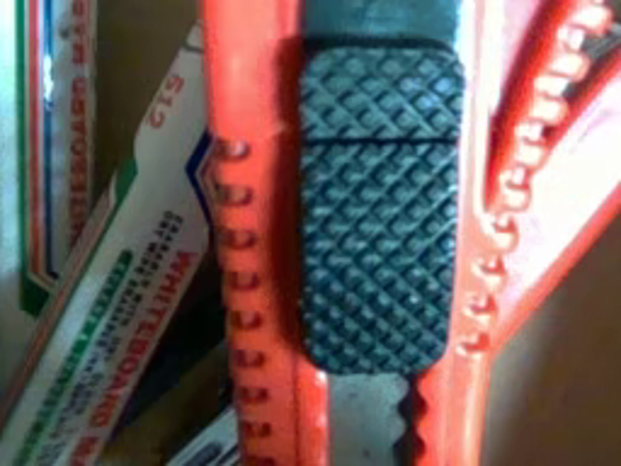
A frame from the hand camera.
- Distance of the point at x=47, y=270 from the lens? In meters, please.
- Around 0.111 m.
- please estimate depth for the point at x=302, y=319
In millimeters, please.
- Around 72 mm.
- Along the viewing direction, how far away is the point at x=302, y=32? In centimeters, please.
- Around 6.6 cm.
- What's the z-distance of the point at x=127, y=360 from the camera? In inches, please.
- Around 4.1 in.
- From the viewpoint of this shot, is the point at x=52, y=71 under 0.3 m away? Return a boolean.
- True
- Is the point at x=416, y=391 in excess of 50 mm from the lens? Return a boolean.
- True
